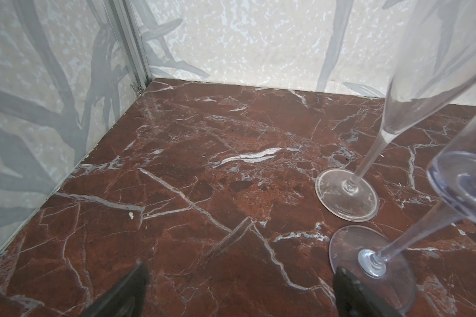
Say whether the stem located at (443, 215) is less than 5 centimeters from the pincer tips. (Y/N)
N

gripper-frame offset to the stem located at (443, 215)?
right by 10.9 centimeters, then up by 2.2 centimeters, then forward by 1.8 centimeters

